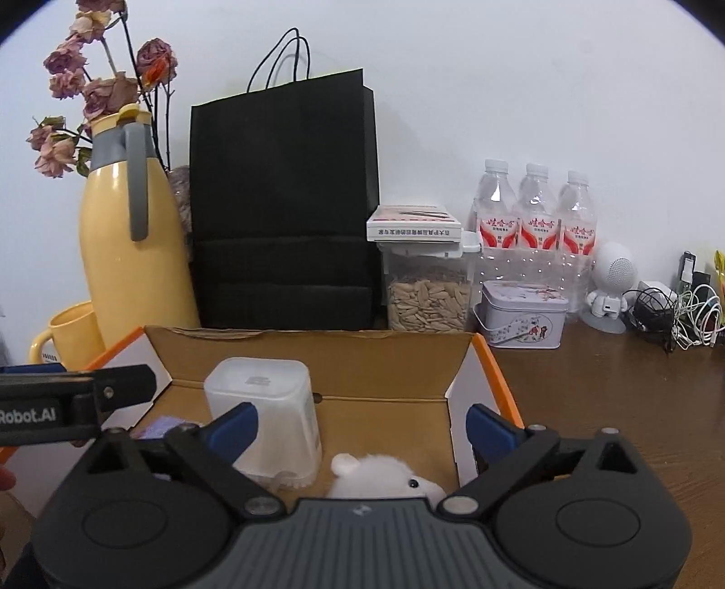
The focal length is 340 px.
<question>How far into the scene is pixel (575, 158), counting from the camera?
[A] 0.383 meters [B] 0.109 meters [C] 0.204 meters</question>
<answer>[A]</answer>
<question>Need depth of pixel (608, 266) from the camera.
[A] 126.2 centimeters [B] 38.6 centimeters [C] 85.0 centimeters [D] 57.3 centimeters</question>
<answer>[B]</answer>
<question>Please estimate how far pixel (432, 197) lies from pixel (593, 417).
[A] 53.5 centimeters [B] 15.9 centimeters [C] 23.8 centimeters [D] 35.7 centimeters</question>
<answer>[D]</answer>
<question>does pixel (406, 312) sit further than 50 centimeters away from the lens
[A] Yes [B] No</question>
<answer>[B]</answer>
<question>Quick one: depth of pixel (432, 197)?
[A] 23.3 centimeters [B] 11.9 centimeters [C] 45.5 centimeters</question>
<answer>[C]</answer>
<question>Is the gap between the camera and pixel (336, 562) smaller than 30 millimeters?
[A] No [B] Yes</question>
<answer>[A]</answer>
